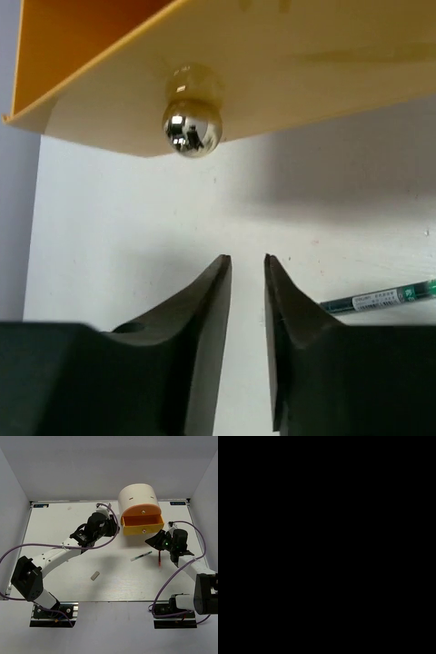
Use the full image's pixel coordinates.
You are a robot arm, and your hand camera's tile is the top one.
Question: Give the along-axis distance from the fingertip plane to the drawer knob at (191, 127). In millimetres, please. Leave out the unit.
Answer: 27

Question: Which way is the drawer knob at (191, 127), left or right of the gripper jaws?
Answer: left

